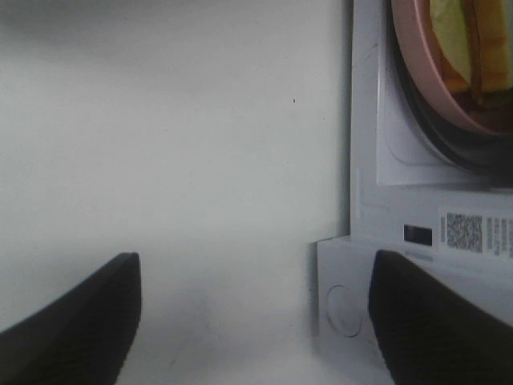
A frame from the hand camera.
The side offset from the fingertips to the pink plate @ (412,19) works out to 4 in to the right.
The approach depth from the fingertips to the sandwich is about 9 in.
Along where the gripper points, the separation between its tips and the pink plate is 8 in.
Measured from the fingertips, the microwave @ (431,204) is 6 in away.
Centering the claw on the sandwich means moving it 7 in to the right and 3 in up.
